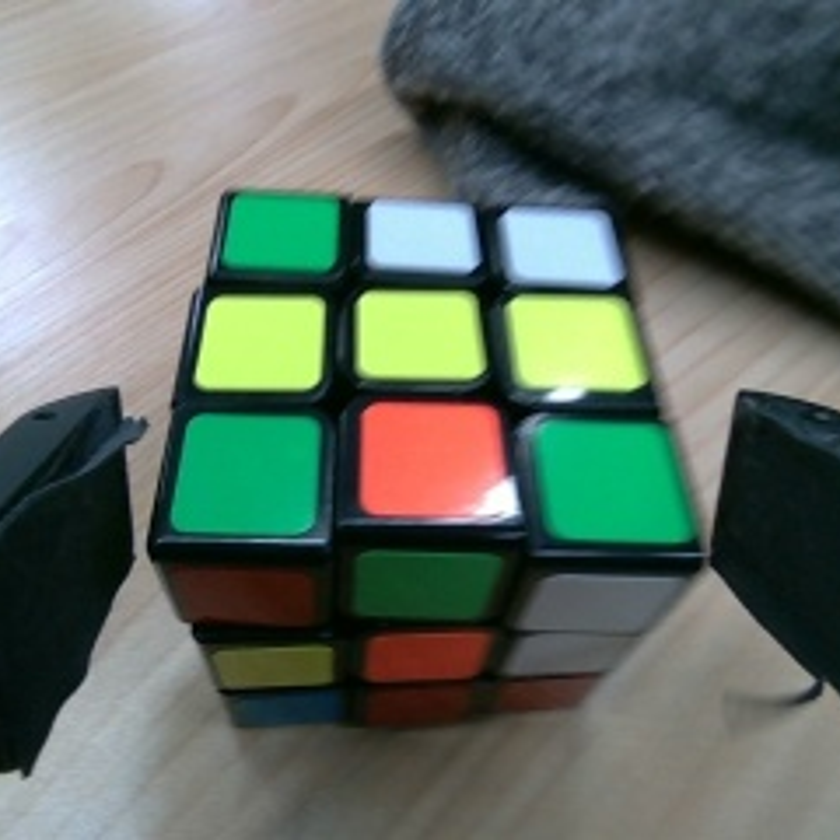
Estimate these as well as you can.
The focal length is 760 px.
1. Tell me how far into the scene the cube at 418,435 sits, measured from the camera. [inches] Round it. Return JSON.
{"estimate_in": 3}
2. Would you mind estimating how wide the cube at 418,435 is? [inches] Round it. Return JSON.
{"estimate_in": 2}
